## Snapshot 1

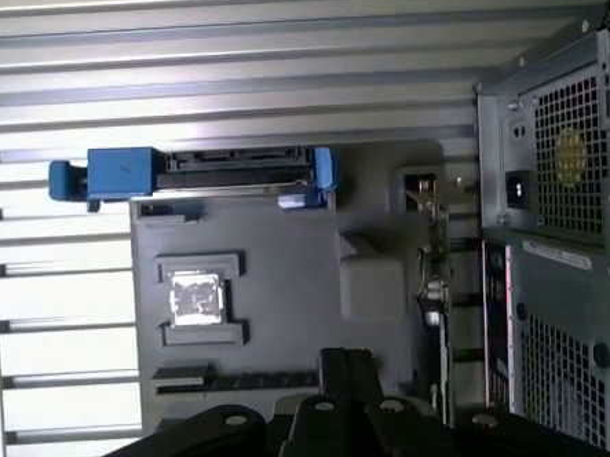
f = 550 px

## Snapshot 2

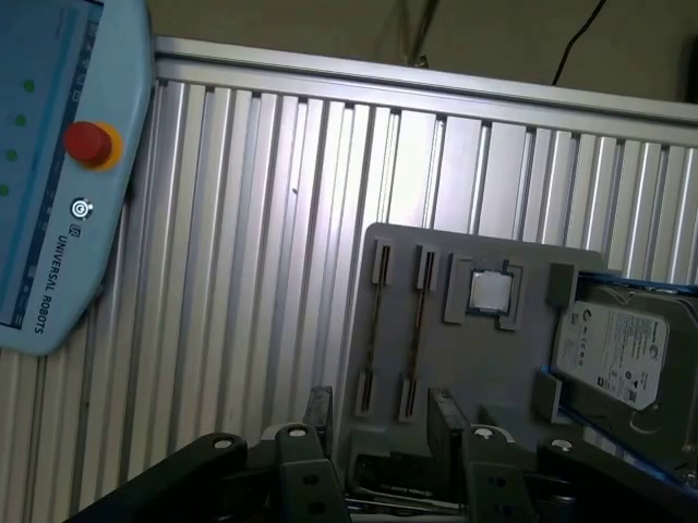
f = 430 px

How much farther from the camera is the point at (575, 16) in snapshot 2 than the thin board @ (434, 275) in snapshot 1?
55.5 cm
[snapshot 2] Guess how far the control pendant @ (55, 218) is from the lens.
about 32.8 cm
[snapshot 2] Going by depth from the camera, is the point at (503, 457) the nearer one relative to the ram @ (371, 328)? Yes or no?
yes
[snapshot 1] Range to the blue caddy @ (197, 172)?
about 22.4 cm
